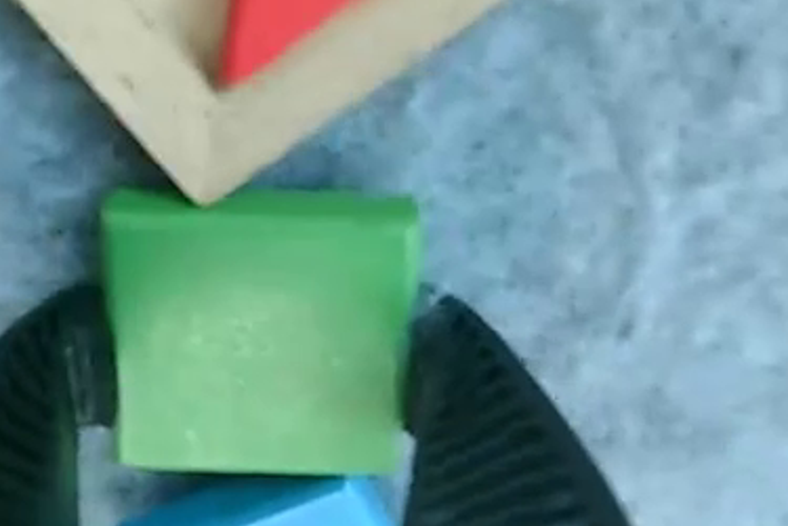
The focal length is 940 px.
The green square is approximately 32mm in width.
